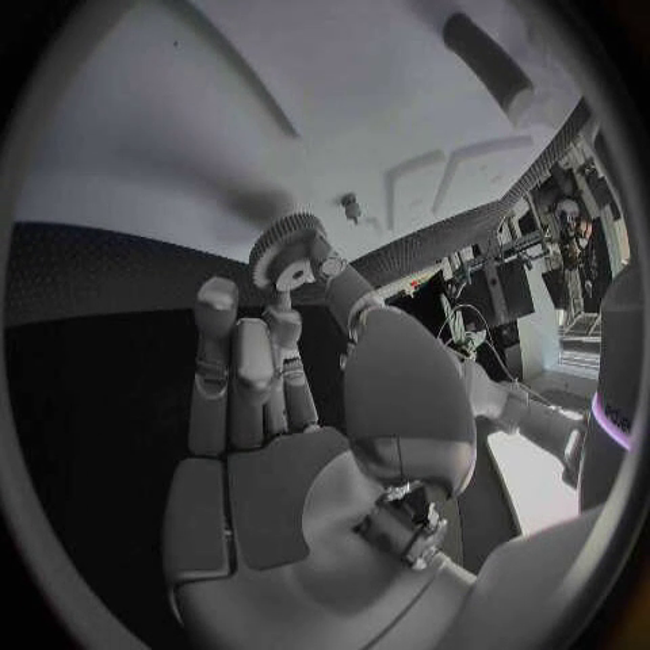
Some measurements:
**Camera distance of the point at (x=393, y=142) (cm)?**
9.5

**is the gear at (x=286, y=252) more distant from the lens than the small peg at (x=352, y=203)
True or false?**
False.

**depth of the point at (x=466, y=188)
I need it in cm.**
15.4

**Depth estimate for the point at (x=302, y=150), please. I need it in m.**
0.090

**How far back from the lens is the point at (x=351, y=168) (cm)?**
11.4

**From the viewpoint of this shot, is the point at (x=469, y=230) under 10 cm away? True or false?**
False.

